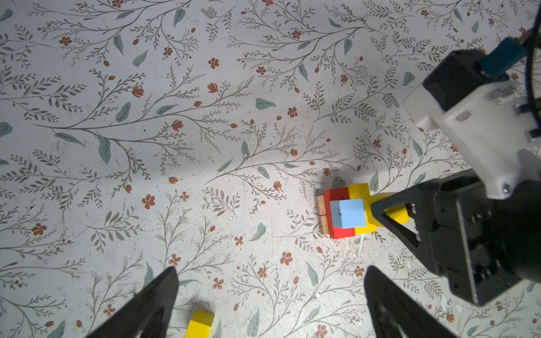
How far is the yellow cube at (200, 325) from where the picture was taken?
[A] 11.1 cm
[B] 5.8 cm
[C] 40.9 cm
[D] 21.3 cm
[D] 21.3 cm
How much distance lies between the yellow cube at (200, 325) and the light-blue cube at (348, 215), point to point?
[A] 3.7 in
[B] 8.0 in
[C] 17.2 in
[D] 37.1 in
[B] 8.0 in
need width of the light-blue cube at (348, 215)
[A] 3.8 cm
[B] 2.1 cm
[A] 3.8 cm
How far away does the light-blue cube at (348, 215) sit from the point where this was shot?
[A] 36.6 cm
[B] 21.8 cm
[B] 21.8 cm
